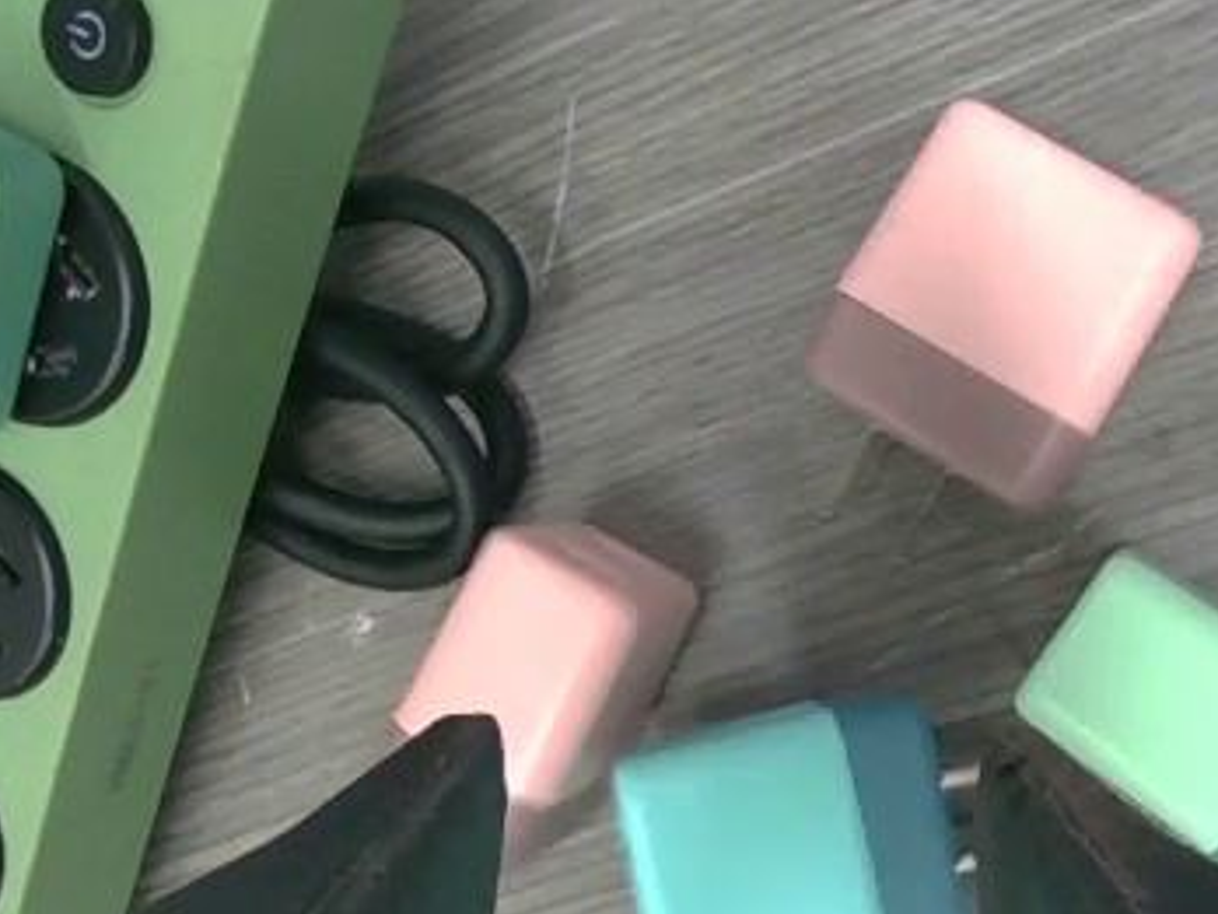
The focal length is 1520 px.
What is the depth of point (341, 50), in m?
0.199
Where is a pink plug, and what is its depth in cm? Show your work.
Pixel: (1020, 271)
Edge pixels: (914, 445), (1086, 160)
Size in the image = sqrt((1086 - 914)**2 + (445 - 160)**2) = 333 px
Actual size ~ 4.4 cm
Depth = focal length * actual size / size in the image = 1520 * 4.4 / 333 = 20.1 cm
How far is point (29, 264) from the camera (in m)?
0.189
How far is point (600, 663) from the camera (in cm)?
21.0
